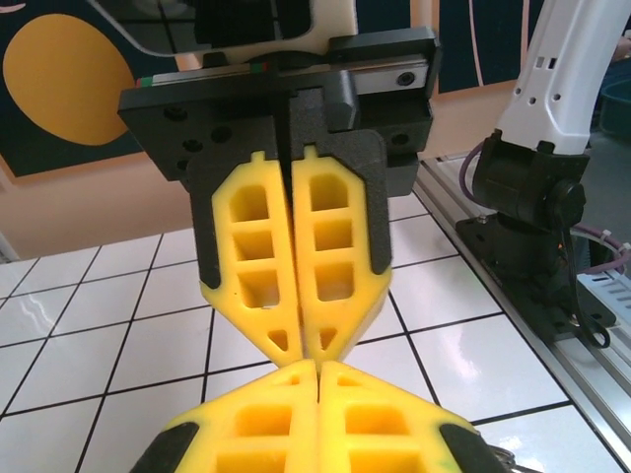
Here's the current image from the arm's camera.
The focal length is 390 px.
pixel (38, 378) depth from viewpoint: 40 cm
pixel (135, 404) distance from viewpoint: 36 cm
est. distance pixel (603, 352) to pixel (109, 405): 45 cm
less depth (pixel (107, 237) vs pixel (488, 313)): pixel (488, 313)
